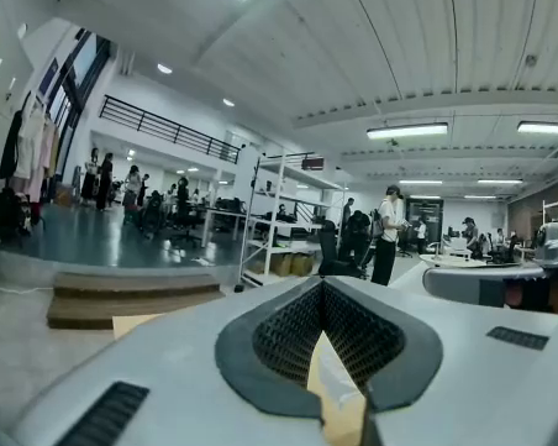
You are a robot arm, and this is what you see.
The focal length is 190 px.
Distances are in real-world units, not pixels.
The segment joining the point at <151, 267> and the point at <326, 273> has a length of 7 feet.
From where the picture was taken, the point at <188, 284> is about 7 feet away.
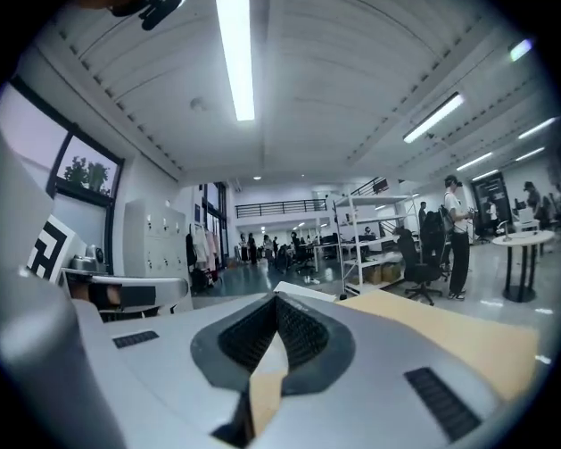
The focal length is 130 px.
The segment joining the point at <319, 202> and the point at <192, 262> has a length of 14 feet.
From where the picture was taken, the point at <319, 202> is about 16 feet away.
